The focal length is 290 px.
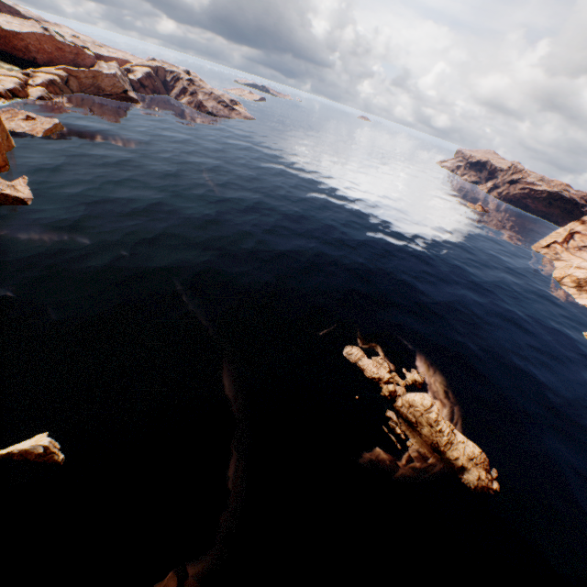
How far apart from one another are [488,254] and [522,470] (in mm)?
60042

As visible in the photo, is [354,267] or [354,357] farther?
[354,267]

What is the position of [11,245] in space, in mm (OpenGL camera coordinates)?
(-31771, 5424, -33062)

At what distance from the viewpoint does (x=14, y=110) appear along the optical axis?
60438 millimetres

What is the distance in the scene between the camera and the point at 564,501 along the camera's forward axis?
2622cm

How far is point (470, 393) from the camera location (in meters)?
33.8

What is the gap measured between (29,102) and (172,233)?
68.1m

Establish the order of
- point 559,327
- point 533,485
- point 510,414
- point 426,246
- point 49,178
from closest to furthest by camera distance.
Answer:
1. point 533,485
2. point 510,414
3. point 49,178
4. point 559,327
5. point 426,246

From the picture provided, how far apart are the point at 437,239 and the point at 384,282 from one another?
3359 centimetres

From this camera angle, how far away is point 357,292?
4431 cm

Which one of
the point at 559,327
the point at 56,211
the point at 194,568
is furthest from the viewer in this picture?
the point at 559,327

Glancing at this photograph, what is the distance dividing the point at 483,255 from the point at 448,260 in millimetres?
16033

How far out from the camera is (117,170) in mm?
55781

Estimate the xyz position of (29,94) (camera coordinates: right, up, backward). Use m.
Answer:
(-68.51, 51.83, -76.25)

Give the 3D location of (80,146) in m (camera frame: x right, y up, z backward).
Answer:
(-43.50, 30.03, -59.88)

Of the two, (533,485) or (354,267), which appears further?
(354,267)

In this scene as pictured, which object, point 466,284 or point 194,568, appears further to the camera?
point 466,284

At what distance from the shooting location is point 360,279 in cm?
4762

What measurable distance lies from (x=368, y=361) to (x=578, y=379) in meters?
33.7

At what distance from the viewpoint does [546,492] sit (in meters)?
26.4

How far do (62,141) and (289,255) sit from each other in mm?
53508

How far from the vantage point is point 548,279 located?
234 ft

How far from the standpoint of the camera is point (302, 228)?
2238 inches
